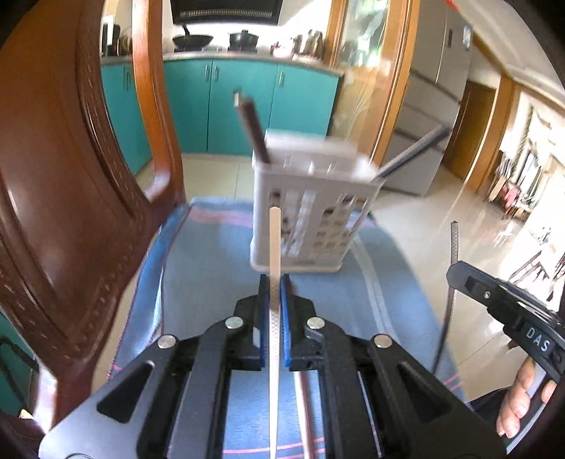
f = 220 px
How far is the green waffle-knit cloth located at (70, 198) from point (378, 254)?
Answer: There isn't a green waffle-knit cloth in this view.
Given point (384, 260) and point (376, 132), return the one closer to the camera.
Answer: Point (384, 260)
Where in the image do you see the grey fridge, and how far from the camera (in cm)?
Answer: (431, 117), 111.3 cm
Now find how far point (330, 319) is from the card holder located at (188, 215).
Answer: I can't tell, because I don't see any card holder.
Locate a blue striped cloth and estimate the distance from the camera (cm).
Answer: (219, 254), 29.5 cm
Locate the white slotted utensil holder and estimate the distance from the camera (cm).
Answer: (311, 208), 23.4 cm
